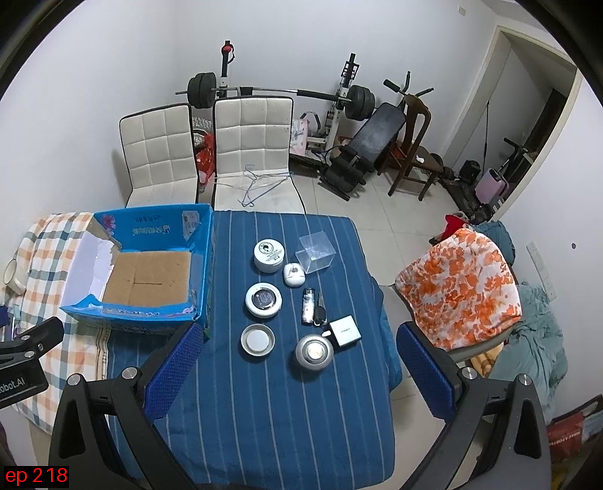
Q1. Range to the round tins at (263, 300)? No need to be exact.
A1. Approx. 46 cm

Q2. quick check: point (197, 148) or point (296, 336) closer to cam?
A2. Point (296, 336)

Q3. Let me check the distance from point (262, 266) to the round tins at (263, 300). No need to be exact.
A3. Approx. 8 cm

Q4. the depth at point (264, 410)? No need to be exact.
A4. Approx. 35 cm

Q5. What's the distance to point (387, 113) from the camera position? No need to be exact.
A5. Approx. 158 cm

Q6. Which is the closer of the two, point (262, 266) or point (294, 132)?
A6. Point (262, 266)

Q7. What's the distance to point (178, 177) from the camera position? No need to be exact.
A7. Approx. 108 cm

